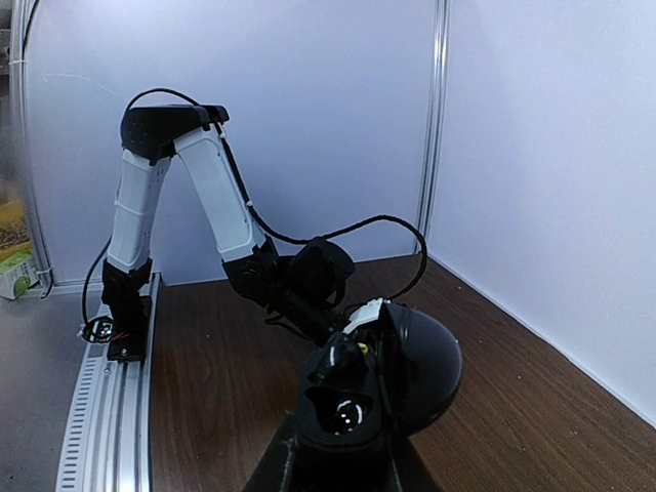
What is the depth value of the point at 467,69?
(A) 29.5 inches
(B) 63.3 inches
(A)
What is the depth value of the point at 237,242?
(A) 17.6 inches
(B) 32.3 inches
(A)
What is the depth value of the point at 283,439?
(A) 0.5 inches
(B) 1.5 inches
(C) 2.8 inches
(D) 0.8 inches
(C)
